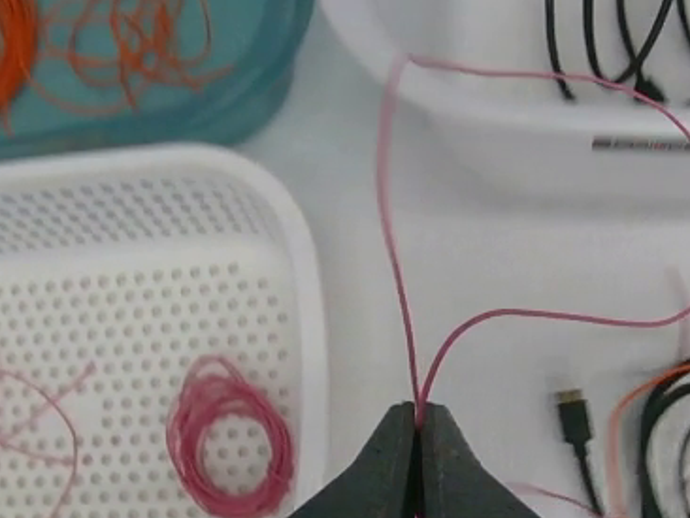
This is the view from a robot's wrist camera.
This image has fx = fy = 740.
Is the surface at (121, 309) or the surface at (662, 313) the nearer one?
=> The surface at (662, 313).
Is the surface at (594, 402) or the surface at (83, 251) the nearer one?
=> The surface at (594, 402).
how far between the surface at (594, 402) and the surface at (123, 372)
Measure in mm.
=> 273 mm.
What distance separates the surface at (123, 372) from the camera? Measure in mm.
=> 447 mm.
If I'm looking through this camera, how far away is the surface at (673, 42)? Measure in mm.
=> 417 mm.
From the surface at (83, 251), how far is the surface at (662, 313)? Measure in mm.
=> 342 mm.
Find the depth of the surface at (129, 196). Measure in mm.
=> 415 mm.
Length of the straight line joining the surface at (129, 196) and the surface at (673, 42)? Measure in mm.
=> 317 mm.
